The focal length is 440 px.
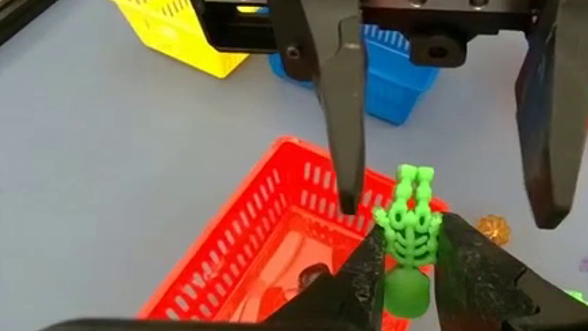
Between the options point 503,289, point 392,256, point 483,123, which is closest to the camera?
point 503,289

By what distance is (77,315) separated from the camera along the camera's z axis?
0.888ft

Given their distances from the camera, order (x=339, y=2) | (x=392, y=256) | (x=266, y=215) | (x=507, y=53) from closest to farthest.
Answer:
(x=392, y=256)
(x=339, y=2)
(x=266, y=215)
(x=507, y=53)

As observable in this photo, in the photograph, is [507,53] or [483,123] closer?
[483,123]

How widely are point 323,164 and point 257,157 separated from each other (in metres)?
0.083

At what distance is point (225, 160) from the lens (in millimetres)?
338

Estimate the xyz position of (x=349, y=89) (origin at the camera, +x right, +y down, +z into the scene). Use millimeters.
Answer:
(15, -20, 112)

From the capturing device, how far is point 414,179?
0.109 m

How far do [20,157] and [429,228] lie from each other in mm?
336

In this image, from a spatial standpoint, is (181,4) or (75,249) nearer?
(75,249)

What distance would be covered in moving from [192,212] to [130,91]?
13.6 centimetres

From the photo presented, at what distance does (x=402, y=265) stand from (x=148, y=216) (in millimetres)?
242

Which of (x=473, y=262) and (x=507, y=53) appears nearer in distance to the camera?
(x=473, y=262)

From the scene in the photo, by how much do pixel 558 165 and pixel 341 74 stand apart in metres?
0.058

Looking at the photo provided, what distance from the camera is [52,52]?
41.4 centimetres

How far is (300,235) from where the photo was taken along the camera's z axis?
0.967 feet

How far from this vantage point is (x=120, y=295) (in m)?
0.277

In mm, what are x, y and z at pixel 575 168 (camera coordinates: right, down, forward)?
(65, 1, 94)

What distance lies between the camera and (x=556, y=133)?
97 millimetres

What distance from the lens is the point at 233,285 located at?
26.9 cm

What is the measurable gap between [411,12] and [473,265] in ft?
0.355

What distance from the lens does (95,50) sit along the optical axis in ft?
1.359

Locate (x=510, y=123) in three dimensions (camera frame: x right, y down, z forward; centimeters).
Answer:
(18.5, -3.6, 35.3)
